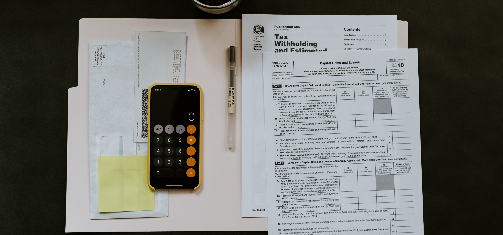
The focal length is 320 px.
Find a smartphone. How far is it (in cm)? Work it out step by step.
Location: (175, 135)
Edge pixels: (174, 188), (175, 83)
Span in the image = √((175 - 174)² + (188 - 83)²) = 105 px
Actual span ≈ 14.3 cm
Distance from the camera = focal length × actual span / span in the image = 320 × 14.3 / 105 = 43.6 cm
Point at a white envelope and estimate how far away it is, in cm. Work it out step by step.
Location: (114, 117)
Edge pixels: (106, 41), (122, 217)
Span in the image = √((122 - 106)² + (217 - 41)²) = 177 px
Actual span ≈ 24.2 cm
Distance from the camera = focal length × actual span / span in the image = 320 × 24.2 / 177 = 43.8 cm
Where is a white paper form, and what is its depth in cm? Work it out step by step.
Location: (291, 43)
Edge pixels: (241, 214), (330, 16)
Span in the image = √((330 - 241)² + (214 - 16)²) = 217 px
Actual span ≈ 30.1 cm
Distance from the camera = focal length × actual span / span in the image = 320 × 30.1 / 217 = 44.4 cm
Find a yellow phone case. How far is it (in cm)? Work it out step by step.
Location: (200, 130)
Edge pixels: (179, 83), (194, 190)
Span in the image = √((194 - 179)² + (190 - 83)²) = 108 px
Actual span ≈ 14.8 cm
Distance from the camera = focal length × actual span / span in the image = 320 × 14.8 / 108 = 43.9 cm
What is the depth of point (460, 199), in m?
0.452
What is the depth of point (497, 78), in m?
0.453
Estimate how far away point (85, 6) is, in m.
0.443
